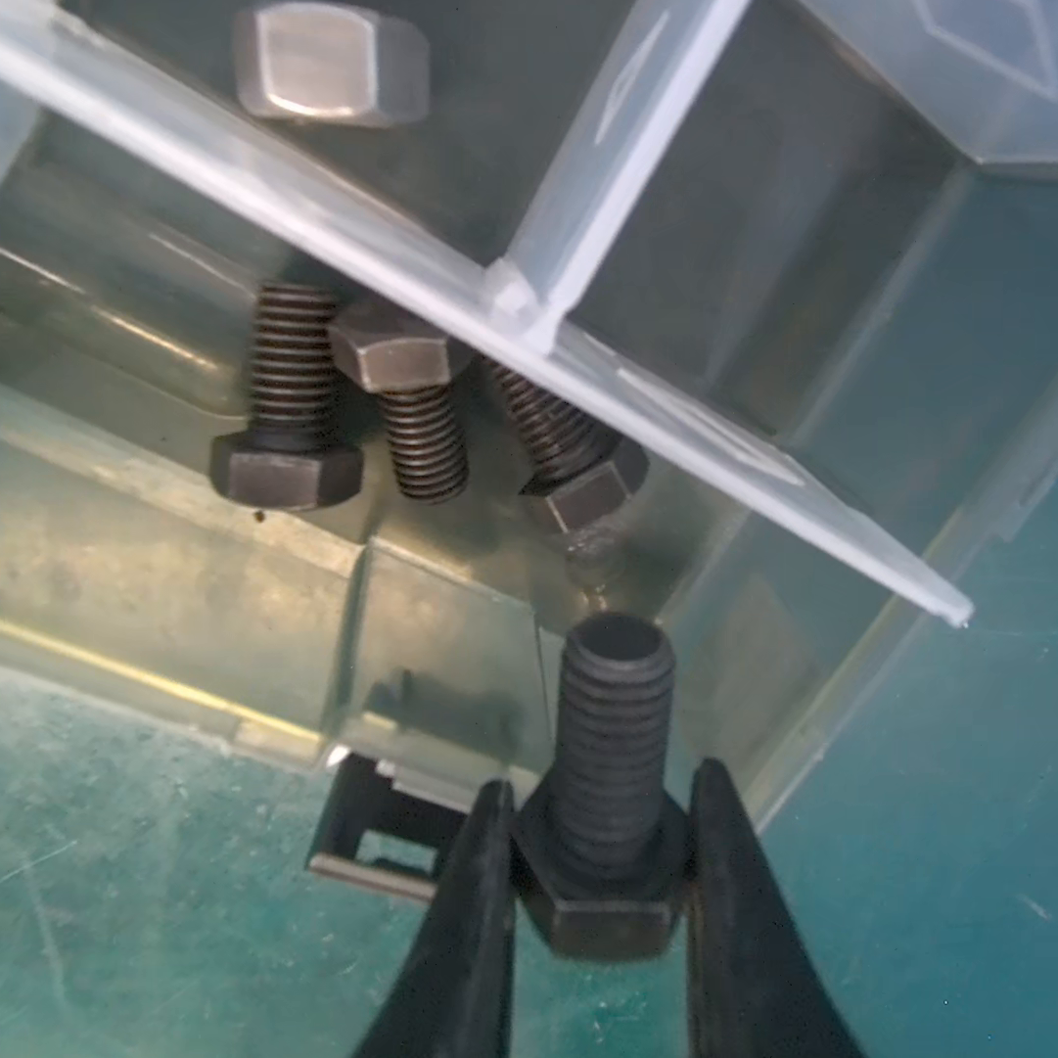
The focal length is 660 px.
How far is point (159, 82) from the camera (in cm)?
9.3
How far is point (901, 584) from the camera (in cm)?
8.8
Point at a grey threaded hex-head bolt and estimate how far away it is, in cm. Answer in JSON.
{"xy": [281, 464], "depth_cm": 10.8}
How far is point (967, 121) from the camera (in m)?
0.116
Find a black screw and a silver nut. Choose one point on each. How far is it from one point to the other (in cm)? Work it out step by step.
Black screw: pixel (620, 660), depth ≈ 7.4 cm
Silver nut: pixel (333, 64), depth ≈ 8.7 cm
Offset across the image ≈ 7.8 cm
Depth offset = 8.7 - 7.4 = 1.3 cm
Distance = √(offset across the image² + depth offset²) = √(7.8² + 1.3²) = 7.9 cm
